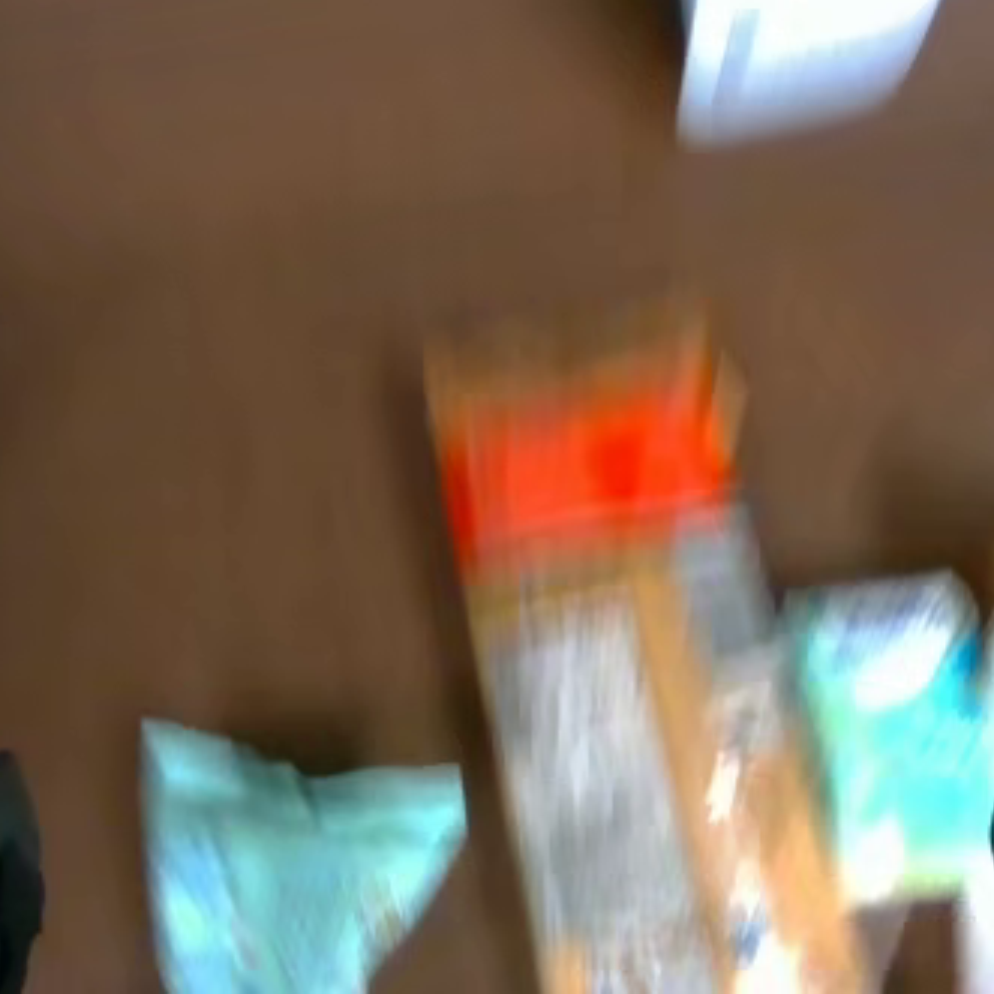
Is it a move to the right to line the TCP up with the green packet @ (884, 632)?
yes
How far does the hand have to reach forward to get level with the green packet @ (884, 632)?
around 0.152m
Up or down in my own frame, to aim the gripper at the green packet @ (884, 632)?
down
